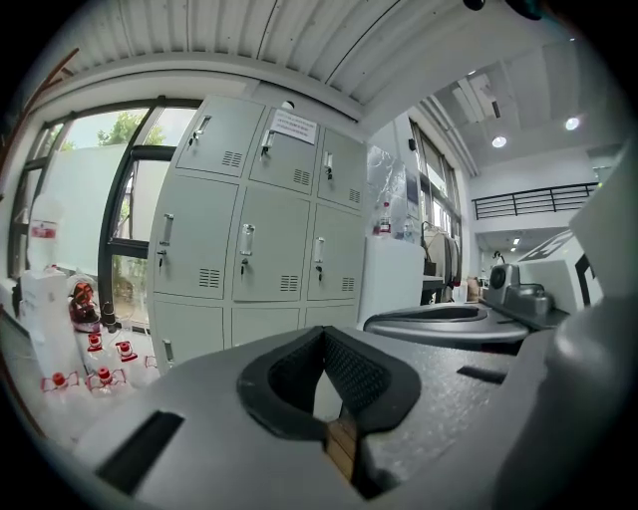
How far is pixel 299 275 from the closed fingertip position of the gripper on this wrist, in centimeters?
49.5

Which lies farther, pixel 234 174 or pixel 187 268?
pixel 234 174

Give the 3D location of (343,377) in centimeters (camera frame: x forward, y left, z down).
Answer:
(7.5, -1.4, 7.5)

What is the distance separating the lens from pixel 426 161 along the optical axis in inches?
105.91

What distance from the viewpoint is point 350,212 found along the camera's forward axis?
2.355ft

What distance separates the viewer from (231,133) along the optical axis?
463mm

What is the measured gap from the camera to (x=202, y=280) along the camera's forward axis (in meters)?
0.434

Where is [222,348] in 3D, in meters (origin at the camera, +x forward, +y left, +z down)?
(0.449, 0.363, 0.355)

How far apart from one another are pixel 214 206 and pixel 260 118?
45.7 cm

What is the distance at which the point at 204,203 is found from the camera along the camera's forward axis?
0.436m

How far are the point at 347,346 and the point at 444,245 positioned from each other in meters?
2.305

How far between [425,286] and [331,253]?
3.118 ft

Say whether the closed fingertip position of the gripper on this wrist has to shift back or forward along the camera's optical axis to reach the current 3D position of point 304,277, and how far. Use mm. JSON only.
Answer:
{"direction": "forward", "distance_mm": 495}

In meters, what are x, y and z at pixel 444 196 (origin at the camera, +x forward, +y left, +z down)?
(2.901, -2.983, -1.368)

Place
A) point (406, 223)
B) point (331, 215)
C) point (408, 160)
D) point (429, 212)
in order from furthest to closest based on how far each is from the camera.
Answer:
point (429, 212)
point (408, 160)
point (406, 223)
point (331, 215)

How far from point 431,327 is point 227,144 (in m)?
0.744

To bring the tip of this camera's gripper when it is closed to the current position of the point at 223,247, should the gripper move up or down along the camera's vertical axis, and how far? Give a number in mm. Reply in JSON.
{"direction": "up", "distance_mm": 73}

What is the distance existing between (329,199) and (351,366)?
668 millimetres

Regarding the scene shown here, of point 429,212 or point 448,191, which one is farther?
point 448,191

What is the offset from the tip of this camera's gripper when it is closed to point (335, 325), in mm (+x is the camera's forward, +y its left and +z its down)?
(562, -64, 289)

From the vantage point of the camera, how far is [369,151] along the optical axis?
2.856ft

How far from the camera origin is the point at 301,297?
0.598 metres

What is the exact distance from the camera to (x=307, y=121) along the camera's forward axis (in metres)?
0.613

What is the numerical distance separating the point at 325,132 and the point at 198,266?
83.5 cm

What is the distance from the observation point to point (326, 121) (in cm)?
120.0

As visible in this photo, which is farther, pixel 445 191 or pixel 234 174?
pixel 445 191

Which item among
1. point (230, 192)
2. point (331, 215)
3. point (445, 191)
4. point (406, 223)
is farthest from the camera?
point (445, 191)
